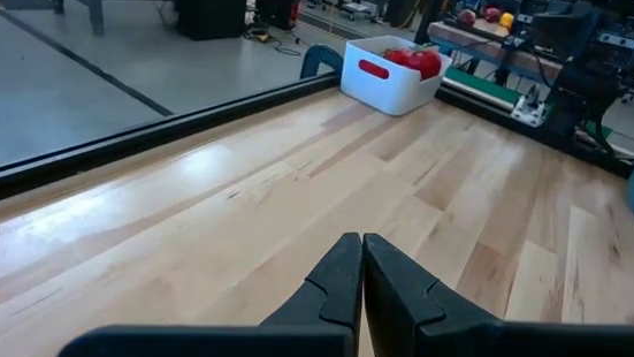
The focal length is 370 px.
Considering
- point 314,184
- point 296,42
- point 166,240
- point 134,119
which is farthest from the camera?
point 296,42

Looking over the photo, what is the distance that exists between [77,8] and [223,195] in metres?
4.262

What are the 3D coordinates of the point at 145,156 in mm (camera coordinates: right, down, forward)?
(-170, -22, 377)

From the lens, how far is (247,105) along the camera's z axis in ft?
1.613

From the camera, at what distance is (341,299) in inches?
2.57

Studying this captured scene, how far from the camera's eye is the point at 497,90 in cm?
150.1

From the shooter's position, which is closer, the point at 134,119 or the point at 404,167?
the point at 404,167

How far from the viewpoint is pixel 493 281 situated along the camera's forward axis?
0.329m

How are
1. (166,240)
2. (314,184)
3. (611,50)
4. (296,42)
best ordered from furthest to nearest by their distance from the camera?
(296,42) > (611,50) > (314,184) > (166,240)

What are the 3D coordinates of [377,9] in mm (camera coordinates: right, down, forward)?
(895, -2462, 5454)

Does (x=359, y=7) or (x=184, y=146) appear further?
(x=359, y=7)

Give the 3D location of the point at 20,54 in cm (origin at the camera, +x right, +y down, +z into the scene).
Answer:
(-199.9, -83.3, 258.1)

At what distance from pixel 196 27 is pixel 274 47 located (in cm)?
79.6

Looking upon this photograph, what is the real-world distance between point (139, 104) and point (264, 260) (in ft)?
7.809

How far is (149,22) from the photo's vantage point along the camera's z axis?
12.300 feet

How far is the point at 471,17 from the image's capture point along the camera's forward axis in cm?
173.2

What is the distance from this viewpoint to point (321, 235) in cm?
33.4

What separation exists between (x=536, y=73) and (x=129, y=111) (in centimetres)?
216.2

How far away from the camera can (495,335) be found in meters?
0.037

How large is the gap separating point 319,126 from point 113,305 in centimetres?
34.6

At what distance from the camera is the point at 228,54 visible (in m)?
3.464

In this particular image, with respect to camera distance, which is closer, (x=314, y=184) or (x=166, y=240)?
(x=166, y=240)

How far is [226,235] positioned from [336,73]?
449 millimetres
